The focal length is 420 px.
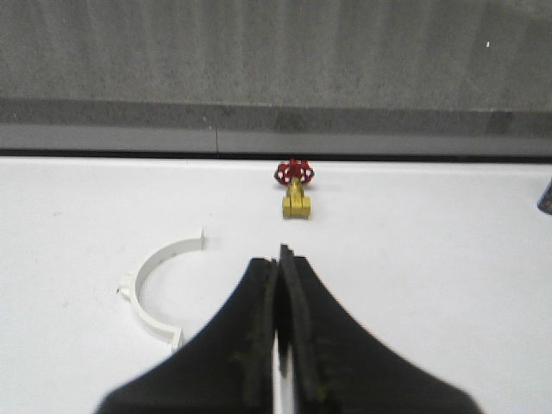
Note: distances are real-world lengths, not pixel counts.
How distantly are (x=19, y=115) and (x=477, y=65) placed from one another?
1.995ft

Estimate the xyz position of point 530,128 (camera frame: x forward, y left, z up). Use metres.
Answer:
(0.591, -0.352, 0.083)

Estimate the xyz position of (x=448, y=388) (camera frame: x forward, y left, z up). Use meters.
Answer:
(0.063, -0.025, -0.029)

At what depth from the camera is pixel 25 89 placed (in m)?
0.551

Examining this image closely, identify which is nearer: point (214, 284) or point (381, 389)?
point (381, 389)

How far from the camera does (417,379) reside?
65 millimetres

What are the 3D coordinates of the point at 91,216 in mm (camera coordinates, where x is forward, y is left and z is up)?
(518, 225, -35)

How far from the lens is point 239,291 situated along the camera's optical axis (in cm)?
10.0

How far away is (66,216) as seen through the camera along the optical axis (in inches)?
20.38

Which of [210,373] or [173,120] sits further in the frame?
[173,120]

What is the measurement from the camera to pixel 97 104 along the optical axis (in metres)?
0.557

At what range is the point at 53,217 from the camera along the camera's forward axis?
20.25 inches

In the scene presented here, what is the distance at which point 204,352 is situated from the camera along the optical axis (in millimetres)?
72

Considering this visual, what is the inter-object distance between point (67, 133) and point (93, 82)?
3.58 inches

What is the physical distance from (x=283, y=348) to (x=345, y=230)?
1.334 ft

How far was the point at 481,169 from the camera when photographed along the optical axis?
1.978ft

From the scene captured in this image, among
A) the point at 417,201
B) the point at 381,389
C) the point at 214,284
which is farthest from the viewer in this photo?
the point at 417,201

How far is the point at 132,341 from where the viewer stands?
15.52 inches

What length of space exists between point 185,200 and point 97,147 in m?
0.170

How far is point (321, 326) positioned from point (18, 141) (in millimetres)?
643

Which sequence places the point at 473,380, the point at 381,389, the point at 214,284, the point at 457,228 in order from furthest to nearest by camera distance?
the point at 457,228 > the point at 214,284 > the point at 473,380 > the point at 381,389

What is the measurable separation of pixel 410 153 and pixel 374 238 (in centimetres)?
18.0

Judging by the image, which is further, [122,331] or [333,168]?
[333,168]
